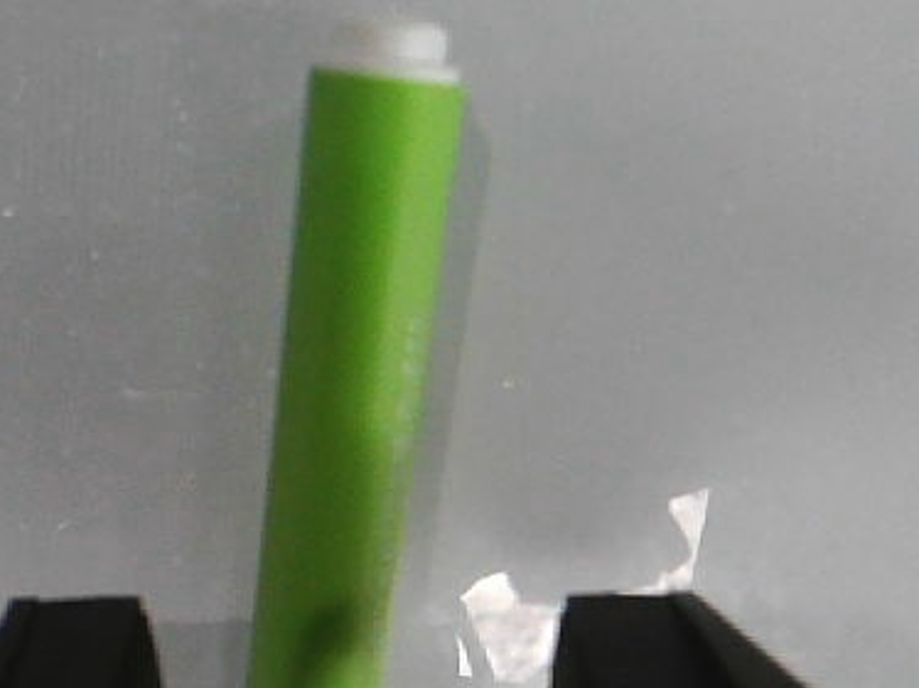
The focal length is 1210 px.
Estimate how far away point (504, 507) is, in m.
0.141
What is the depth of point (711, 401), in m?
0.137
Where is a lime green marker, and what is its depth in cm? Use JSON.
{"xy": [387, 104], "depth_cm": 11.1}
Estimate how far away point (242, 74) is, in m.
0.131
